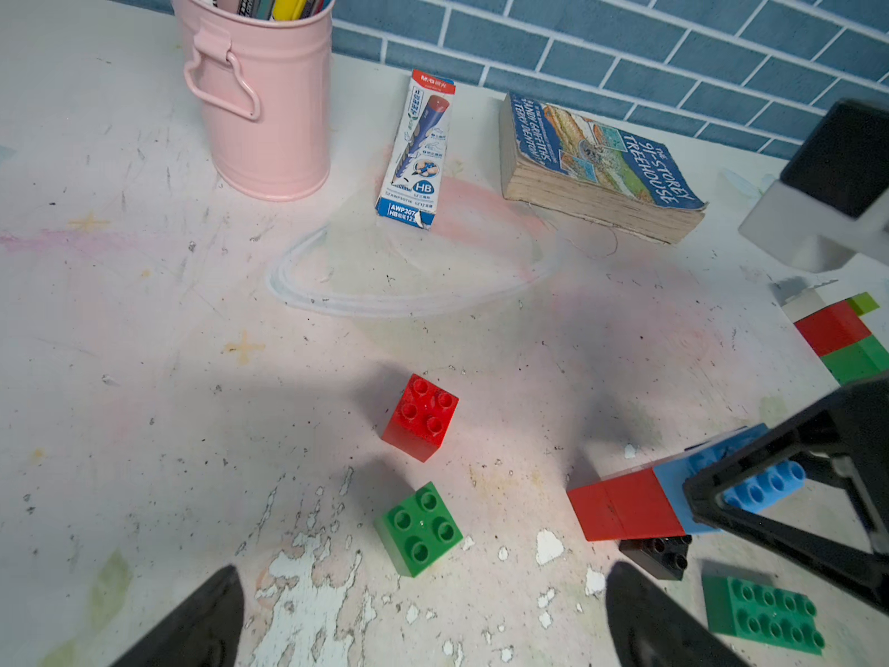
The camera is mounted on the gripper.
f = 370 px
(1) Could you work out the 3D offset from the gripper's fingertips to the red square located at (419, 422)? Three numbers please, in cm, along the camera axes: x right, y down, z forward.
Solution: (-0.3, -1.5, 12.0)
